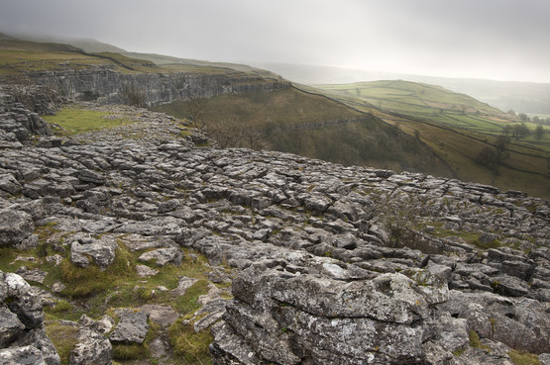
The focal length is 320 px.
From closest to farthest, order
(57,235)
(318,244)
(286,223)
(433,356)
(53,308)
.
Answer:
(433,356) < (53,308) < (57,235) < (318,244) < (286,223)

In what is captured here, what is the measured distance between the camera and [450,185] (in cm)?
5063

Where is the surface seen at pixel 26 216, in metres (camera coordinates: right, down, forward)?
(-13.91, 1.90, 17.27)

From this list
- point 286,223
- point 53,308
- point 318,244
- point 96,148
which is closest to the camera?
point 53,308

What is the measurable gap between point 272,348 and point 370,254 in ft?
55.7

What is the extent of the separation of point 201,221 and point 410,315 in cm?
2201

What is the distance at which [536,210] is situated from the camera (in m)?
43.6

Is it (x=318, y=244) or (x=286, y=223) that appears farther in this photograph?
(x=286, y=223)

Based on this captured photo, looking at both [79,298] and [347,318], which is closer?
[347,318]

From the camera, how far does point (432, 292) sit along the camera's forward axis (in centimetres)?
960

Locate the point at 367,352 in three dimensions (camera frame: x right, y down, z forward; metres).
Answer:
(2.39, 4.46, 8.32)

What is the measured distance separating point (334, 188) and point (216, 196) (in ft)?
49.4

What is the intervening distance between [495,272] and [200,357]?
24628mm

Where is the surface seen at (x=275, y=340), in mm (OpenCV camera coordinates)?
(-13, 4675, 9266)

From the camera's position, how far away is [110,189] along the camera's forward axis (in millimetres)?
30757

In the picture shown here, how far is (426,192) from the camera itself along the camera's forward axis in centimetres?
4602

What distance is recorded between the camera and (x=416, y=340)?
8254 millimetres

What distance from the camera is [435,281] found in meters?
10.1

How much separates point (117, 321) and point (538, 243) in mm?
39675

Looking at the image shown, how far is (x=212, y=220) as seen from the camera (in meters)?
28.9

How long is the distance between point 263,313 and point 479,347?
1117 cm

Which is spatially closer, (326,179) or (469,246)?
(469,246)

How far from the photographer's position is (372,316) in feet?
27.8
